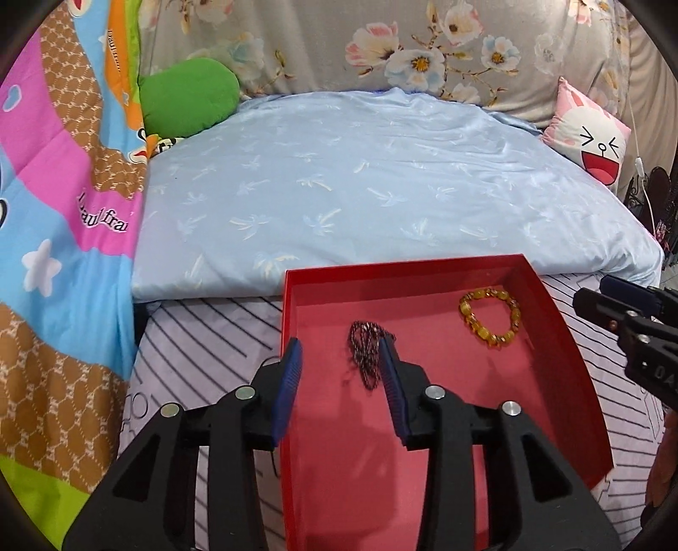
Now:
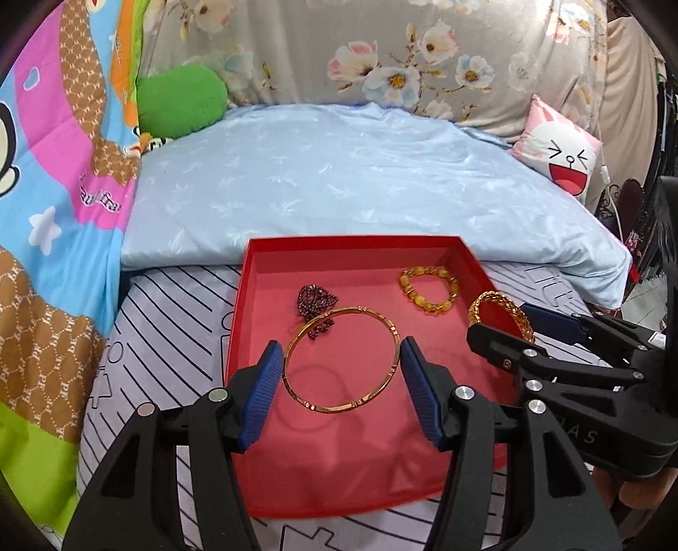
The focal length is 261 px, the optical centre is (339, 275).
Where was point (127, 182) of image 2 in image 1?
[133, 194]
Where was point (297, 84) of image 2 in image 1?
[314, 71]
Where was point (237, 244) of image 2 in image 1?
[270, 275]
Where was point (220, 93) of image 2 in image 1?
[231, 85]
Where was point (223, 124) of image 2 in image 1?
[237, 118]
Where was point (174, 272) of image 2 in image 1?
[196, 305]
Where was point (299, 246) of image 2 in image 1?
[347, 276]
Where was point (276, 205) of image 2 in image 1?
[311, 218]
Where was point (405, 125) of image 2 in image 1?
[434, 111]
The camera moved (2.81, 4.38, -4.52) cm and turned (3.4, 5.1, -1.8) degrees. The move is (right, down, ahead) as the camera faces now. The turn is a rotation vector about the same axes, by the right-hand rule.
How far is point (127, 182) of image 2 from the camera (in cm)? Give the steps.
In image 1: (133, 194)
Lens distortion: too large to triangulate
Depth by eye ≈ 32.0 cm
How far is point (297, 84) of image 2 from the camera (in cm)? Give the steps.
In image 1: (314, 71)
Lens distortion: too large to triangulate
Depth by eye ≈ 75.1 cm
